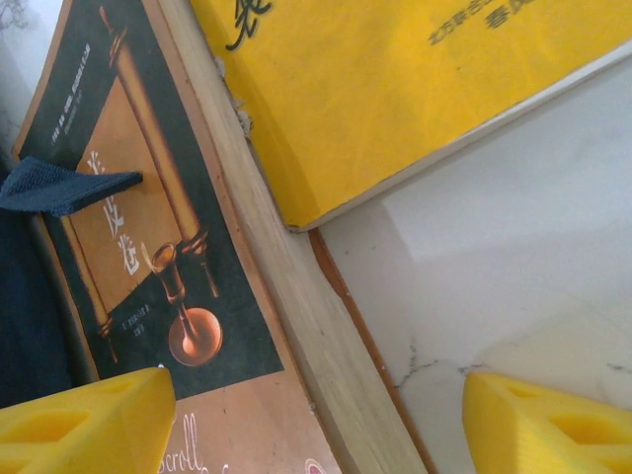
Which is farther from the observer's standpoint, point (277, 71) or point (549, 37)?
point (277, 71)

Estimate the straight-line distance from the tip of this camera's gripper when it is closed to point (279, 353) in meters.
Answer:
0.013

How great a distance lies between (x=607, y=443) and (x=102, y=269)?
167 mm

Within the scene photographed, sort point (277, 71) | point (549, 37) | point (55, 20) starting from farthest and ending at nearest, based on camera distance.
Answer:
1. point (55, 20)
2. point (277, 71)
3. point (549, 37)

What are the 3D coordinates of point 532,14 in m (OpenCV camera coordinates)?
(0.036, -0.038, 0.065)

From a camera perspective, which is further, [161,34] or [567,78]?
[161,34]

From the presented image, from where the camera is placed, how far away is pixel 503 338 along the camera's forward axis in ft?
0.283

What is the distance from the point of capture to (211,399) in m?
0.119

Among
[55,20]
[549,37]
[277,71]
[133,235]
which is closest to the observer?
[549,37]

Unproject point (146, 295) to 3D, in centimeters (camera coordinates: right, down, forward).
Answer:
(-6.0, 2.0, 13.7)

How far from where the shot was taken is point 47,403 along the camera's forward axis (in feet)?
0.239

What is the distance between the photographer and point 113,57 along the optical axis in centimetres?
12.5

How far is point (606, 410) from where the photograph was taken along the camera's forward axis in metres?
0.071

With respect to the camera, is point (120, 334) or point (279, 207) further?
point (120, 334)

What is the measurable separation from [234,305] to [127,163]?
2.57 inches

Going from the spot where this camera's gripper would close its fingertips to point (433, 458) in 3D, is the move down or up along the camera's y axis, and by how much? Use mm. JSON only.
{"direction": "down", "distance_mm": 22}

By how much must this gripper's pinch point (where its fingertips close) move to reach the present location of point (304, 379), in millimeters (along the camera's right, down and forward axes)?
(-3, -2, 0)

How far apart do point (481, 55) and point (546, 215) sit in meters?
0.034

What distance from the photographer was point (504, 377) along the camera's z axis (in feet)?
0.278

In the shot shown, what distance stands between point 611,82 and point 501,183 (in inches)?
0.97

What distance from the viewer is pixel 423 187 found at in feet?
0.300

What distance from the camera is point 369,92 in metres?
0.083

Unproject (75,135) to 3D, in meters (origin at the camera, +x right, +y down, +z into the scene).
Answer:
(-0.095, -0.042, 0.153)

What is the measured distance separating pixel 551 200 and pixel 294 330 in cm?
6.2

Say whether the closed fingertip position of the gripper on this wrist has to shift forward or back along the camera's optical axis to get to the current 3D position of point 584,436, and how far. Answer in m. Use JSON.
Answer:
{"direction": "back", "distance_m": 0.022}

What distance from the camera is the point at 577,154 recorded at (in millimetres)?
73
